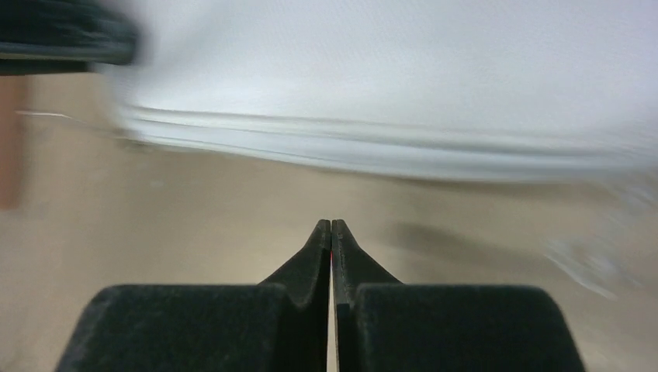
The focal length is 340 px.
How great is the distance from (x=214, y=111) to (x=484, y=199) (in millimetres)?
176

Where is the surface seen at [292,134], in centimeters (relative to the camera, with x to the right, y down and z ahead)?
(-2.6, -3.5, 20.4)

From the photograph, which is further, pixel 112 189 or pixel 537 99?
pixel 112 189

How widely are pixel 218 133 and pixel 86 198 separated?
161 mm

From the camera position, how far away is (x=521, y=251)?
0.532 feet

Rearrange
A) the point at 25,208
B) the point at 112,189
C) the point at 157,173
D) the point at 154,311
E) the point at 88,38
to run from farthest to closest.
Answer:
the point at 25,208 → the point at 112,189 → the point at 157,173 → the point at 88,38 → the point at 154,311

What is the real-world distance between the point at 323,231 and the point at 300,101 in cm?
10.3

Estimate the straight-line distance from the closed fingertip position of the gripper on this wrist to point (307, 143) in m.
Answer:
0.07

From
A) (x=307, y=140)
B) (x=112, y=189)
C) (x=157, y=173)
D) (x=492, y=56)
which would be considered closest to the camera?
(x=492, y=56)

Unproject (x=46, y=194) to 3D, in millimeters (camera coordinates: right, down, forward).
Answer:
(-275, 3, 316)

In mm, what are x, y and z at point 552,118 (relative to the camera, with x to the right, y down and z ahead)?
(99, -33, 153)

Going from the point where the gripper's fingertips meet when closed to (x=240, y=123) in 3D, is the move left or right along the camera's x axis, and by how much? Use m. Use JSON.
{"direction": "left", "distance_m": 0.060}

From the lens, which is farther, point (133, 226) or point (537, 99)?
point (133, 226)

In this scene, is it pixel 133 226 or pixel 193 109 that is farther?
pixel 133 226

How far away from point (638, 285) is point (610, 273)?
0.01 metres

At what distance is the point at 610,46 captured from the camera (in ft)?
0.48

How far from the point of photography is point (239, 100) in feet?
0.71

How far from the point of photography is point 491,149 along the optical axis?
164 mm

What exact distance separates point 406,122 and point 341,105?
0.125 ft

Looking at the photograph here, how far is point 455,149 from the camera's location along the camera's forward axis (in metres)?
0.17

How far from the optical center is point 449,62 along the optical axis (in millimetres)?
168

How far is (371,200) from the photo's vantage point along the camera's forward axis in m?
0.19

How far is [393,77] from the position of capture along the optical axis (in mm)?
179

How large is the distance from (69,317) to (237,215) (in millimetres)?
212

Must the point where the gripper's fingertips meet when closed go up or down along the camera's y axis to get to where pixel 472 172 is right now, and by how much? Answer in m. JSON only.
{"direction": "up", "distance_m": 0.025}

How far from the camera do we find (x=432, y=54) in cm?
17.1

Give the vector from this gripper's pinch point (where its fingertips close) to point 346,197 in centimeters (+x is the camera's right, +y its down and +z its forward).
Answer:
(0.8, -1.2, 4.8)
